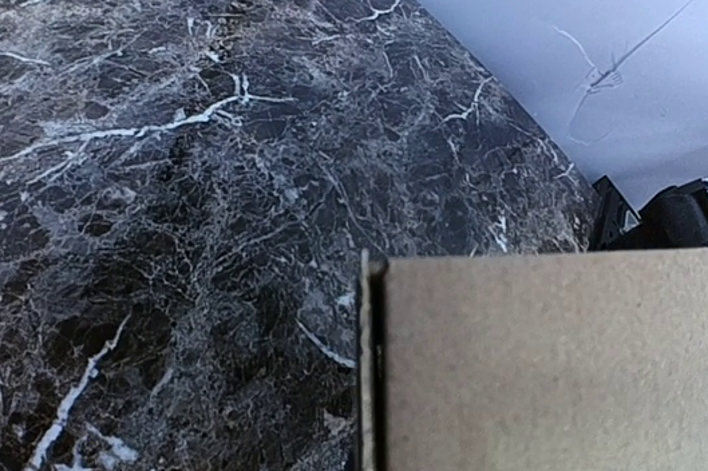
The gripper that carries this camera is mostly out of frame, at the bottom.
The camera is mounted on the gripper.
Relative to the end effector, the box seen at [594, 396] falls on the right.
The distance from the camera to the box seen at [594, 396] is 4.7 centimeters.
